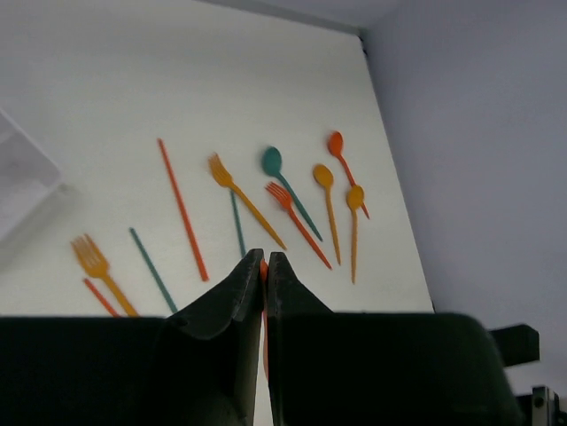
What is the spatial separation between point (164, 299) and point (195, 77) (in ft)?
0.99

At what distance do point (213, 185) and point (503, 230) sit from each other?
561 mm

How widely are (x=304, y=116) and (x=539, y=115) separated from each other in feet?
1.33

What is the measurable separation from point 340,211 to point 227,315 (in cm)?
54.4

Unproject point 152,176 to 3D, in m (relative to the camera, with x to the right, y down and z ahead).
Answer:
(-0.155, -0.051, 0.420)

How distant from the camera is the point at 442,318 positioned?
0.04 meters

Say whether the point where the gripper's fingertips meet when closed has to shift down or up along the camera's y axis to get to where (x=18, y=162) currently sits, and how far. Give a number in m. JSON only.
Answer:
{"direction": "up", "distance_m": 0.070}

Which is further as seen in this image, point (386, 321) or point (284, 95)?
point (284, 95)

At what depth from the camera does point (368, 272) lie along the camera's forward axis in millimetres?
626

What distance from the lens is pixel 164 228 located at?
0.42 m

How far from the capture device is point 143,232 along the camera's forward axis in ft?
1.32

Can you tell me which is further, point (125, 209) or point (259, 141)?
point (259, 141)

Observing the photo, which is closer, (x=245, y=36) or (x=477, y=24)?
(x=245, y=36)

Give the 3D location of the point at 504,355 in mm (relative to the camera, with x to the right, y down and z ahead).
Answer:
(148, 90, 225)

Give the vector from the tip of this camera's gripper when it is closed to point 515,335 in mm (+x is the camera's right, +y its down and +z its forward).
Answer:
(161, 61, 78)

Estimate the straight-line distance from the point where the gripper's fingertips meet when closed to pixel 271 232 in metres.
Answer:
0.36

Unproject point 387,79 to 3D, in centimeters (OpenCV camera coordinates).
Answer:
(24.7, -31.9, 79.3)

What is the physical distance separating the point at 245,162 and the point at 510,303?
587mm

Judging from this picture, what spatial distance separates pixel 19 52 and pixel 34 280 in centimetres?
23.7

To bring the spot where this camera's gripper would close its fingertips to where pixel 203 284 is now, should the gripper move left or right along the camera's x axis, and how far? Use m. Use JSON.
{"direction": "left", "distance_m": 0.091}

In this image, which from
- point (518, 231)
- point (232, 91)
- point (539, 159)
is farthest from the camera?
point (518, 231)

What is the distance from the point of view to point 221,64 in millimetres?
511

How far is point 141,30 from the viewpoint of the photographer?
44.3 centimetres

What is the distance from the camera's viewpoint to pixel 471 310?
73.3 centimetres

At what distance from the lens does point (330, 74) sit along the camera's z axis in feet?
2.17

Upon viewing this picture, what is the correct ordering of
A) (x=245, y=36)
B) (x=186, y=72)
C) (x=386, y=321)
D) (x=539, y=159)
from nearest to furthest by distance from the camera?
(x=386, y=321), (x=186, y=72), (x=245, y=36), (x=539, y=159)

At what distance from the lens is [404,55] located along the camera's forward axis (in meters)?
0.76
